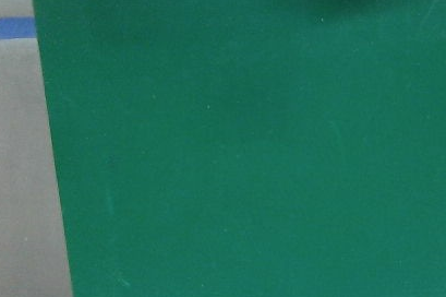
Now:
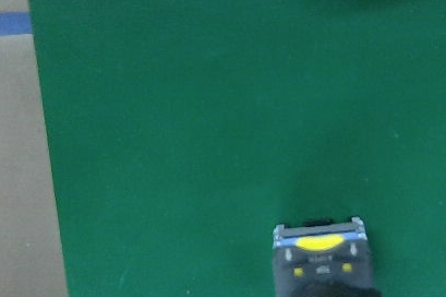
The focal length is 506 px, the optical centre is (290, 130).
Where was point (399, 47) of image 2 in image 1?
[374, 49]
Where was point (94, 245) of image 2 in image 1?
[96, 234]
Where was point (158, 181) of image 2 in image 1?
[155, 174]
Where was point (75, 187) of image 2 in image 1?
[78, 180]
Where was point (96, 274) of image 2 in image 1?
[98, 261]
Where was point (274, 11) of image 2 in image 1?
[260, 17]
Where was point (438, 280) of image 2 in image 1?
[413, 261]
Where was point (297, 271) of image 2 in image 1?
moved
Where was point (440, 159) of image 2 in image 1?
[412, 151]
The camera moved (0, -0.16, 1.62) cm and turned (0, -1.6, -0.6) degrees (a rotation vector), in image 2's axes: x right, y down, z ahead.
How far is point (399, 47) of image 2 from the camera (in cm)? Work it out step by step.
Match in image 1: (374, 49)
Lens distortion: small
With the camera's turn undone = (374, 49) rotated by (0, 1.6, 0.6) degrees = (389, 50)
Shift in x = 389 - 399 = -10 px
Pixels from centre = 389 - 290 = 99 px
Depth = (focal length × move right - pixels from centre × move ahead) / shift = (506 × 0 - 99 × 1.62) / (-10) = (0 - 160.38) / (-10) = -160.38 / (-10) = 16.0 cm
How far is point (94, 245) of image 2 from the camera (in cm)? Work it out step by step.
Match in image 1: (96, 234)
Lens distortion: small
With the camera's turn undone = (96, 234) rotated by (0, 1.6, 0.6) degrees = (111, 231)
Shift in x = 111 - 94 = 17 px
Pixels from centre = 111 - 290 = -179 px
Depth = (focal length × move right - pixels from centre × move ahead) / shift = (506 × 0 - (-179) × 1.62) / 17 = (0 - (-289.98)) / 17 = 289.98 / 17 = 17.1 cm
